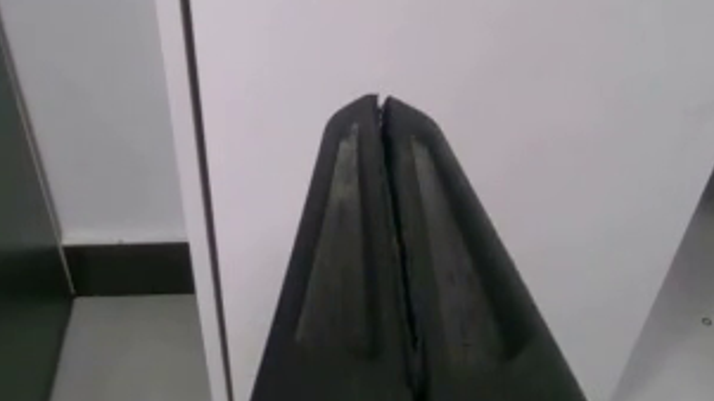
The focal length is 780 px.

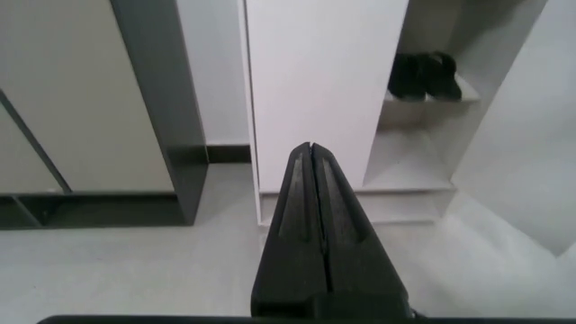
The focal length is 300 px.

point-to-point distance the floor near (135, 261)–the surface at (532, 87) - 791 mm
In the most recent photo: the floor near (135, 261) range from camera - 614 mm
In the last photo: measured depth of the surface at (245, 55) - 429 mm
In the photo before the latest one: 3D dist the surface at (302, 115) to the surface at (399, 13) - 56 mm
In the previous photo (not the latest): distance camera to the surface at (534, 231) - 353 mm
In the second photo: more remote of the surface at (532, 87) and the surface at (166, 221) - the surface at (166, 221)
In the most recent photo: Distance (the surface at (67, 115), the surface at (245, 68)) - 307 mm
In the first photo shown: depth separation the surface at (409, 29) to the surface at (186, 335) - 391 mm
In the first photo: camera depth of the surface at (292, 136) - 304 mm
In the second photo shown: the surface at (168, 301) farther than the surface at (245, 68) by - 111 mm
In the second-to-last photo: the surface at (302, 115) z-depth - 297 mm
